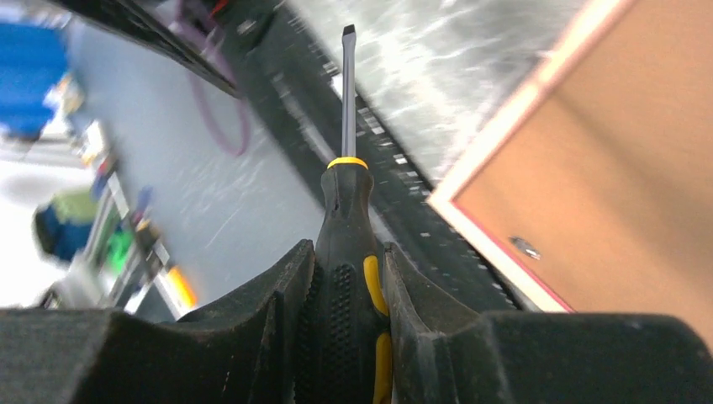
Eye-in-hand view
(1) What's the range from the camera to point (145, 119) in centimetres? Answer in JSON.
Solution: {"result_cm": 59.3}
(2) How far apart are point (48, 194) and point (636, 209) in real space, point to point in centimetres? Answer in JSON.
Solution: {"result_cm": 298.2}
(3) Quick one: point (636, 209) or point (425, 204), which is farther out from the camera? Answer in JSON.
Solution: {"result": "point (425, 204)"}
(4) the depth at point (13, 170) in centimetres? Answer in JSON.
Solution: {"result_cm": 222.8}
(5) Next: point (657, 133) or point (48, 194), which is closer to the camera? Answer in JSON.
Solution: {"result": "point (657, 133)"}
